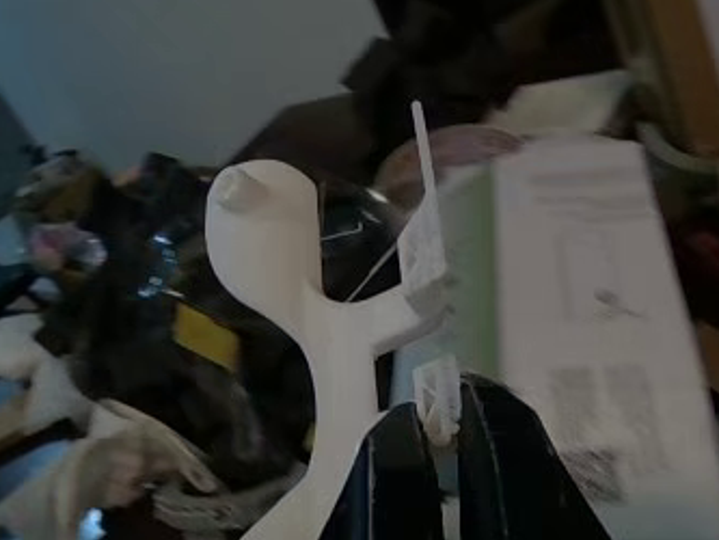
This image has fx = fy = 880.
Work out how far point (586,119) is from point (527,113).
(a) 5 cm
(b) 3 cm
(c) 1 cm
a

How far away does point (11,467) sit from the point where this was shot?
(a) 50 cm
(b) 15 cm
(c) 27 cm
a

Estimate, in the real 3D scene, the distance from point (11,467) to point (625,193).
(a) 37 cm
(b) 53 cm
a

